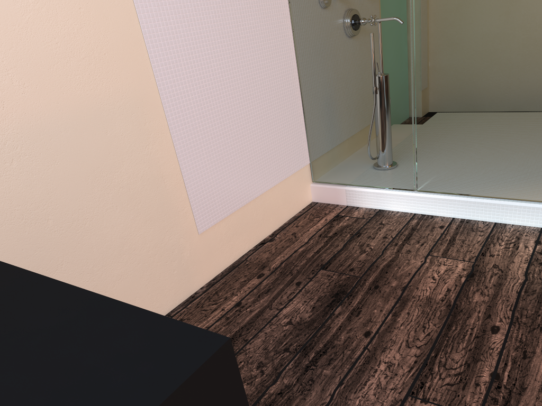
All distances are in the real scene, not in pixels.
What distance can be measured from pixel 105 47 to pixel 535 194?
2.06 metres

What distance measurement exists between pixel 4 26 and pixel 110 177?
585 millimetres

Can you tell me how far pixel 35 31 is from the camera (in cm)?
147

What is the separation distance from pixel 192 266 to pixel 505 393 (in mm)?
1372

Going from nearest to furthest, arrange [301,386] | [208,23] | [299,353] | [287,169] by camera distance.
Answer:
1. [301,386]
2. [299,353]
3. [208,23]
4. [287,169]

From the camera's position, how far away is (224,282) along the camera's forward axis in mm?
2302

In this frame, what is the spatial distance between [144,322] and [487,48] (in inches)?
81.7

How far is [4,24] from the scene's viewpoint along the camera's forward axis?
1.39 meters

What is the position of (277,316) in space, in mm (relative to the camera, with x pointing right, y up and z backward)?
(28, -403, -1993)

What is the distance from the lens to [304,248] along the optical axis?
2.50 metres

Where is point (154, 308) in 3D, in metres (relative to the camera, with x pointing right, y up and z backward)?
(-0.51, -0.38, -2.06)

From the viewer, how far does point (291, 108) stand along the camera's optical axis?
2.72m

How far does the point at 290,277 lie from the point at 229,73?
1019 millimetres

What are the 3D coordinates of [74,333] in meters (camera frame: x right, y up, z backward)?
(-0.30, -0.17, -0.71)

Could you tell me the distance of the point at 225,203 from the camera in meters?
2.34

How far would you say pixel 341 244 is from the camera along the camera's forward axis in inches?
97.8

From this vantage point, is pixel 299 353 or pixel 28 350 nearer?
pixel 28 350

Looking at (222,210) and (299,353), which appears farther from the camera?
(222,210)

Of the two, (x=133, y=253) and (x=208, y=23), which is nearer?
(x=133, y=253)

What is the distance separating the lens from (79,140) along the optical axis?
5.36 feet

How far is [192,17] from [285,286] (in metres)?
1.26

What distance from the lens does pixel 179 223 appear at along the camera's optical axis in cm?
209

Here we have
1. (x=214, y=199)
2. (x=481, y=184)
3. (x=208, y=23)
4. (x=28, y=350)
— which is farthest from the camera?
(x=481, y=184)
